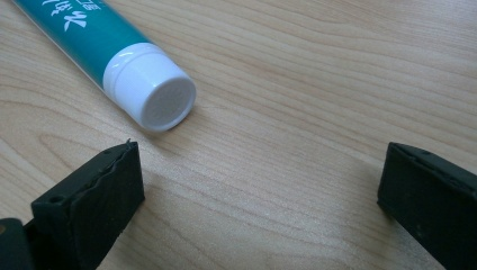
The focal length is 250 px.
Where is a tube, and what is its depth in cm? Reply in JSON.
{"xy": [129, 68], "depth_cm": 9.1}
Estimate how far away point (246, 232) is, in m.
0.092
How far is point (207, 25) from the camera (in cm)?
14.0
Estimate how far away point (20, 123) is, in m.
0.112
